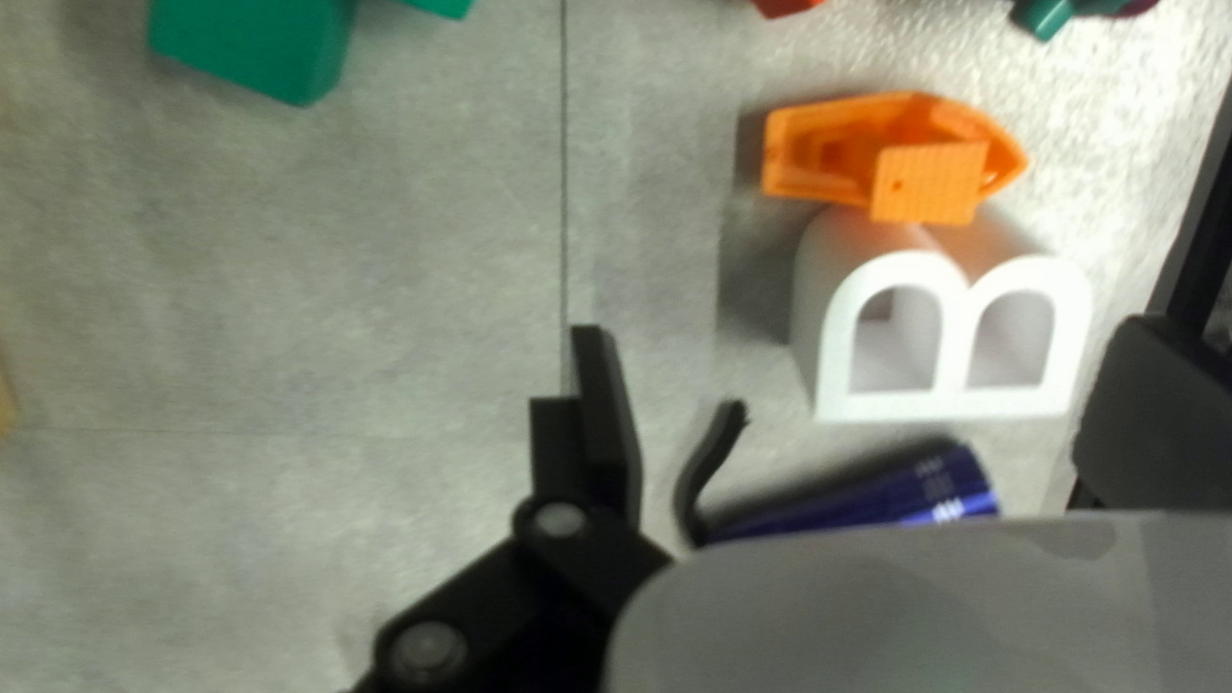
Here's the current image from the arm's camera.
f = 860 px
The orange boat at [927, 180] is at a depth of 21 cm.
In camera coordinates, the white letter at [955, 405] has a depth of 23 cm.
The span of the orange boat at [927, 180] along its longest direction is 7 cm.
